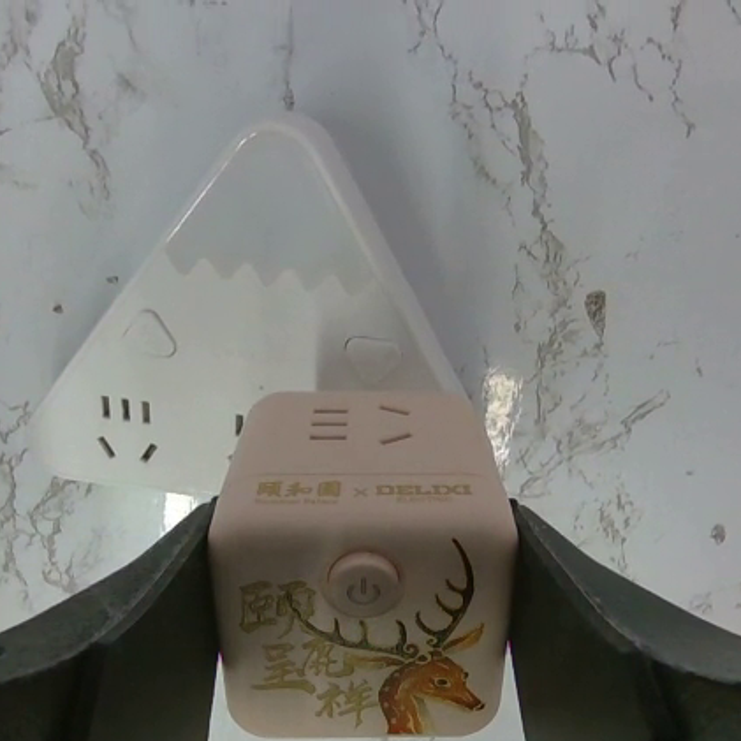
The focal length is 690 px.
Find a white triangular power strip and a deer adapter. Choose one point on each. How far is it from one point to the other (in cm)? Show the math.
White triangular power strip: at (275, 291), depth ≈ 19.1 cm
Deer adapter: at (365, 541), depth ≈ 11.8 cm
Gap across the image ≈ 6.2 cm
Depth gap = 19.1 − 11.8 = 7.3 cm
Distance = √(gap across the image² + depth gap²) = √(6.2² + 7.3²) = 9.6 cm
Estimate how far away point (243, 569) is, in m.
0.12
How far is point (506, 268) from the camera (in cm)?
22.9
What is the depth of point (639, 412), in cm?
23.9
